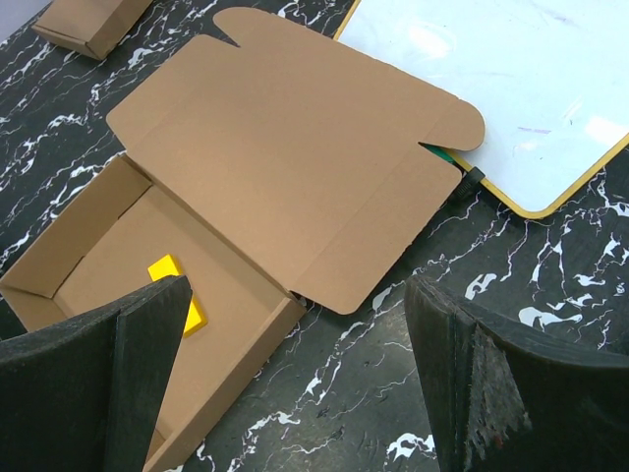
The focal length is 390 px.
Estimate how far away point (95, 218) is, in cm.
43.8
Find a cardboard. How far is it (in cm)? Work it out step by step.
Pixel: (85, 27)
Edge pixels: (34, 29), (129, 29)
Span in the image = 129 − 34 = 95 px
True span ≈ 14.9 cm
Depth = focal length × true span / span in the image = 390 × 14.9 / 95 = 61.2 cm
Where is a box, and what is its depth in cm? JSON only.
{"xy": [276, 169], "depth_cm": 37.4}
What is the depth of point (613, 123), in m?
0.30
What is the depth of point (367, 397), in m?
0.34
